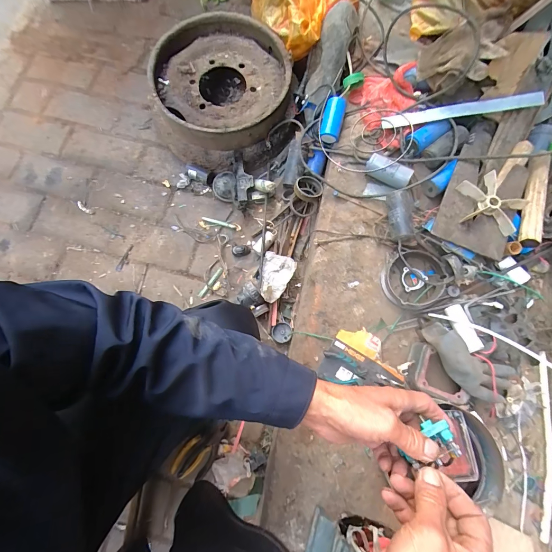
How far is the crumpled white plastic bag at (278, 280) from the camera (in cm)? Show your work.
Edges: (283, 255), (269, 303)
Real size ~ 13.6 cm
Size in the image = sqrt((283 - 269)**2 + (303 - 255)**2) = 50 px
Focal length ~ 290 px
Distance from the camera = focal length * real size / size in the image = 290 * 13.6 / 50 = 78.9 cm
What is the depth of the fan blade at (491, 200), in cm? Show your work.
Edges: (456, 186), (515, 232)
Real size ~ 15.5 cm
Size in the image = sqrt((515 - 456)**2 + (232 - 186)**2) = 75 px
Distance from the camera = focal length * real size / size in the image = 290 * 15.5 / 75 = 59.9 cm
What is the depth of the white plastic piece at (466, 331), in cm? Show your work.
Edges: (451, 305), (477, 352)
Real size ~ 11.0 cm
Size in the image = sqrt((477 - 451)**2 + (352 - 305)**2) = 54 px
Distance from the camera = focal length * real size / size in the image = 290 * 11.0 / 54 = 59.1 cm
